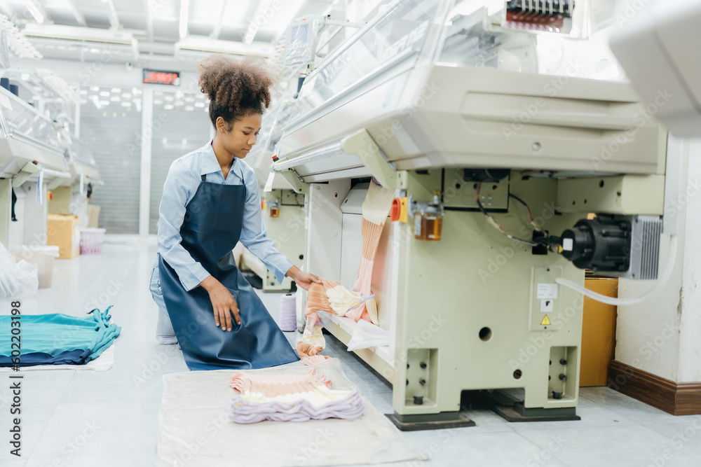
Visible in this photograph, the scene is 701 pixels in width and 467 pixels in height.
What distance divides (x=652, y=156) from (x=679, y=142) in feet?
0.69

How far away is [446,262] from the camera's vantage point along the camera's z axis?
6.07 feet

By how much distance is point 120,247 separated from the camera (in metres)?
8.62

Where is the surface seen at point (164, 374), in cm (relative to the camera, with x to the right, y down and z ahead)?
(-77, 59, 229)

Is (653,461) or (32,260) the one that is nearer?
(653,461)

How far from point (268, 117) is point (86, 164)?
4778mm

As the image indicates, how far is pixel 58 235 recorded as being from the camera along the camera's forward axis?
6.57 metres

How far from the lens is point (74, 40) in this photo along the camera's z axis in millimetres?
8219

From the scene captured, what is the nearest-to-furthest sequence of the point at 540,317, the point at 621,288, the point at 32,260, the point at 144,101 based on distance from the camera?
the point at 540,317 → the point at 621,288 → the point at 32,260 → the point at 144,101

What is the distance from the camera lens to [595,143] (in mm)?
1646

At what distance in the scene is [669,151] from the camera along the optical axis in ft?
5.76

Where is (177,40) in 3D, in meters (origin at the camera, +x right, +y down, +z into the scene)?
(-3.00, -3.35, 9.56)

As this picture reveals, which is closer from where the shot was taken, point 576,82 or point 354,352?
point 576,82

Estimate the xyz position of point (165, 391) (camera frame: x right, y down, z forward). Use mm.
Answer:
(-680, 583, 2035)

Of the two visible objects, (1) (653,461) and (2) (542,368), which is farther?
(2) (542,368)

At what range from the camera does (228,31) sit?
893cm

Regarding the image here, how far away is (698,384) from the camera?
2.04 m

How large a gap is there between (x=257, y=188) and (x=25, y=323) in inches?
57.4

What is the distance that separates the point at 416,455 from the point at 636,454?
0.68 m

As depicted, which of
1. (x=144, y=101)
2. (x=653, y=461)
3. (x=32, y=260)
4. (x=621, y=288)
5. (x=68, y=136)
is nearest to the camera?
(x=653, y=461)

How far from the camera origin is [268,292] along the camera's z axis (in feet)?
15.4

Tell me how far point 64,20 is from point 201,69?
7.63 meters

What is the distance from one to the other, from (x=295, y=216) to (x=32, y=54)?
310cm
